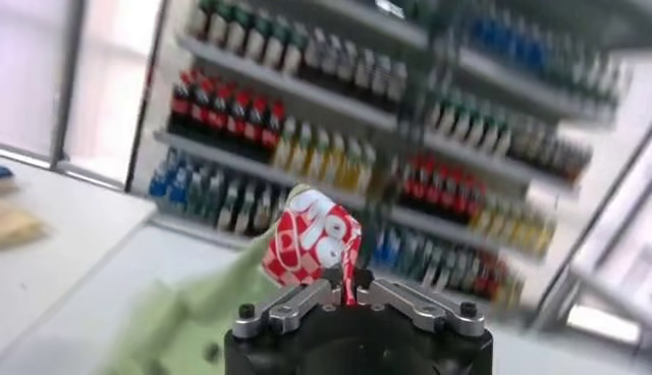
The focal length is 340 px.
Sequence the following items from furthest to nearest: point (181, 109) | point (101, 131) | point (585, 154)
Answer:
point (101, 131), point (585, 154), point (181, 109)

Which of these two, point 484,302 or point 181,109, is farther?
point 484,302

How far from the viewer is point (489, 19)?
1.33 meters

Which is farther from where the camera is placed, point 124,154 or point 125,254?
point 124,154

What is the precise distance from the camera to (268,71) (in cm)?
124.7

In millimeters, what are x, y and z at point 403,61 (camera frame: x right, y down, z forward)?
(323, -557, 1439)

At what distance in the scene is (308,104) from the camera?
61.54 inches

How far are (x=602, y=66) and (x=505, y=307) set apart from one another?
1188mm

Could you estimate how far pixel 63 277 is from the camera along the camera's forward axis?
0.42 meters

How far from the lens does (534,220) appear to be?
5.138ft

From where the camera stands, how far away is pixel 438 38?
4.141ft

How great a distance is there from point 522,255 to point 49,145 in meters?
2.50

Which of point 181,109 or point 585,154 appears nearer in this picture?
point 181,109

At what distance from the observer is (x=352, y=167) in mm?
1428

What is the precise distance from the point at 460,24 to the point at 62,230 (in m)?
1.30

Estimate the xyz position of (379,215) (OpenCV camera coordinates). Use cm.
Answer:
(20.7, 10.1, 138.1)

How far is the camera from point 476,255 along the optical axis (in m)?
1.70

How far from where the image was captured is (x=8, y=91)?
1.60 m

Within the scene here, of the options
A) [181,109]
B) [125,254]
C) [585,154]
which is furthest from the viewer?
[585,154]

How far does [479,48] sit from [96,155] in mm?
2052

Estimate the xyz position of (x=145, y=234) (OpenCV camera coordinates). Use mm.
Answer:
(-310, 74, 559)

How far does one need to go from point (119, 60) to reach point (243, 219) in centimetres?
115.8

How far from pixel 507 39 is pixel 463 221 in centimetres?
80.3
